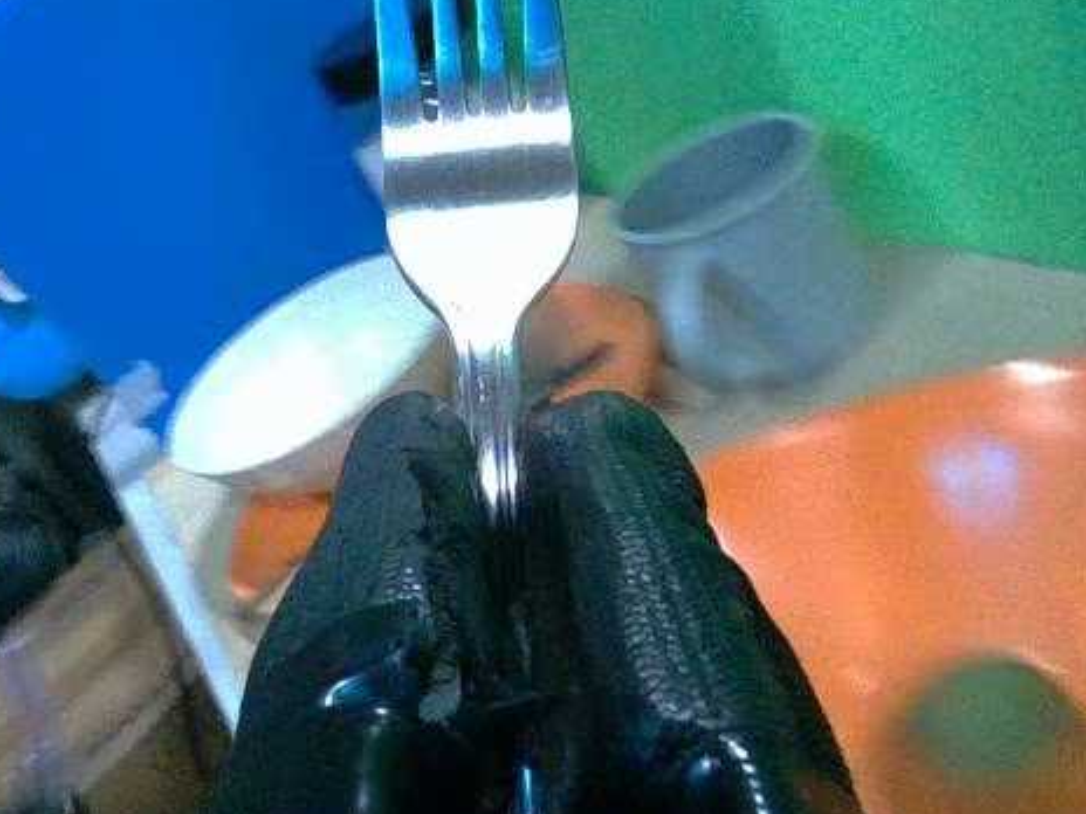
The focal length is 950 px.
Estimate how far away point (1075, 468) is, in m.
0.221
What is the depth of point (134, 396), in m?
0.623
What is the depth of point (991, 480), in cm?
23.4
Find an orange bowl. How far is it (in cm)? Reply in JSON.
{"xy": [920, 532], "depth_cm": 24.5}
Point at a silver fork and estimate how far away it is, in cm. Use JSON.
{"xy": [478, 160], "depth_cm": 12.0}
